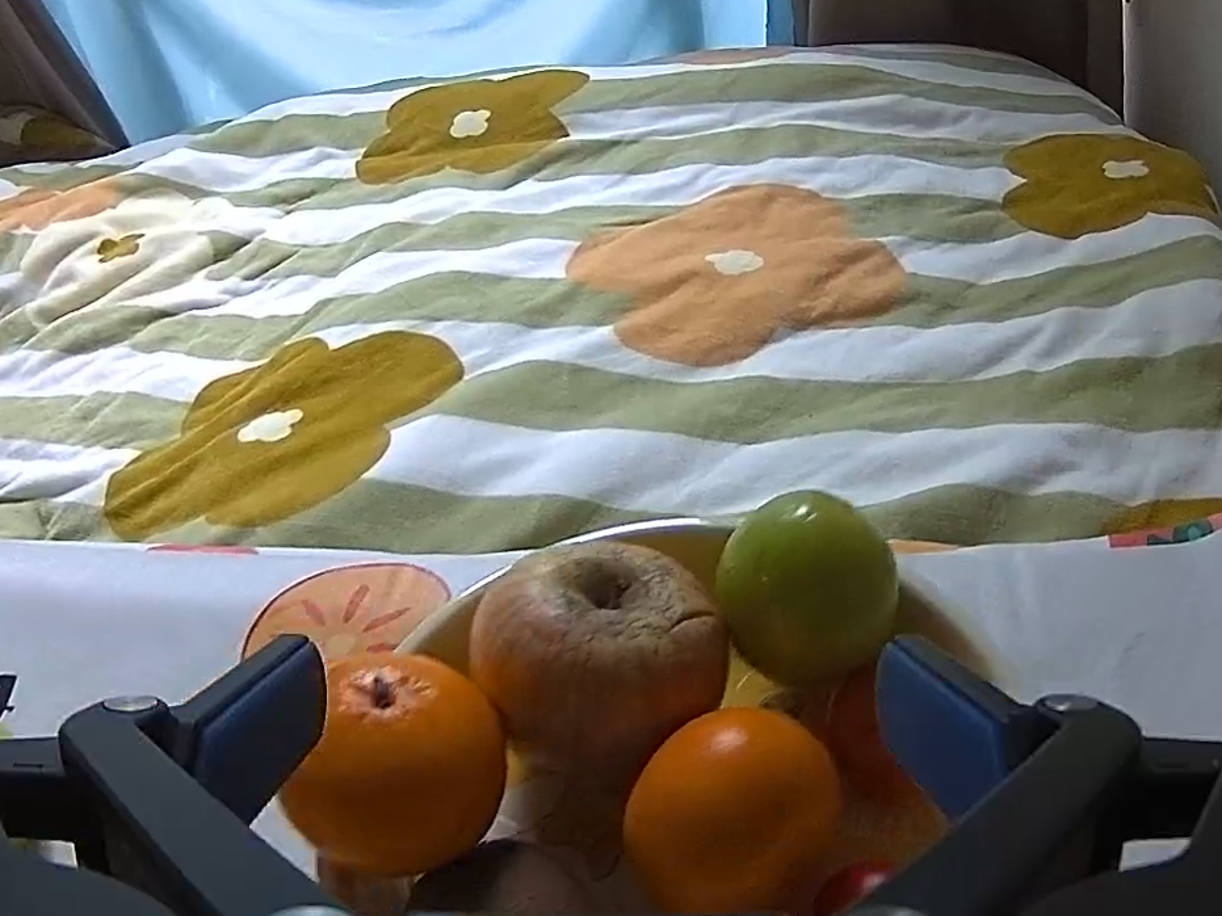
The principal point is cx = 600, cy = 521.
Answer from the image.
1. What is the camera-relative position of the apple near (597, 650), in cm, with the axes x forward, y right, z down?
[24.3, 0.2, 5.8]
